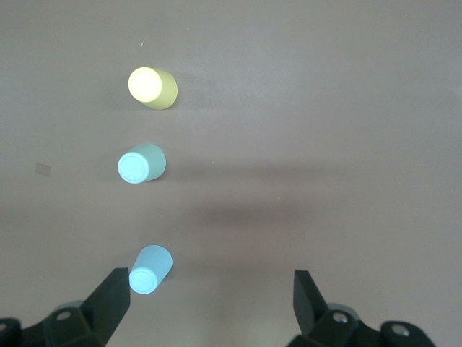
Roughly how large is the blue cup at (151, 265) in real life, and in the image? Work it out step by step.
Real size ≈ 10.1 cm
Edge pixels: (138, 293), (162, 246)
Size in pixels = √((162 - 138)² + (293 - 246)²) = 53 px
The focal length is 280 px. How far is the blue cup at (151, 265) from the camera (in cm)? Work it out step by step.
Distance from the camera = focal length · real size / size in pixels = 280 · 10.1 / 53 = 53.4 cm
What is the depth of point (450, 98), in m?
0.536
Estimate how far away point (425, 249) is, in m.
0.597
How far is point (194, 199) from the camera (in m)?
0.583
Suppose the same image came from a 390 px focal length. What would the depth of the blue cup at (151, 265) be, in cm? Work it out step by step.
Distance from the camera = focal length · real size / size in pixels = 390 · 10.1 / 53 = 74.3 cm
